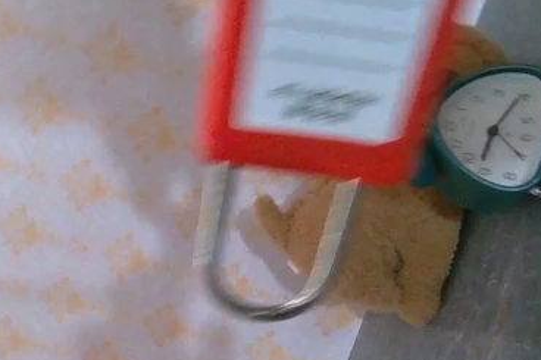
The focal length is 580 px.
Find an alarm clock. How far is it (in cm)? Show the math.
Pixel: (497, 121)
Endpoints: (478, 211), (505, 66)
Size in the image = √((505 - 478)² + (211 - 66)²) = 147 px
True size ≈ 9.3 cm
Depth = focal length × true size / size in the image = 580 × 9.3 / 147 = 36.7 cm
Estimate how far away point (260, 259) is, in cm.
65.3
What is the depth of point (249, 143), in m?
0.100
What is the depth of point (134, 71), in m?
0.591
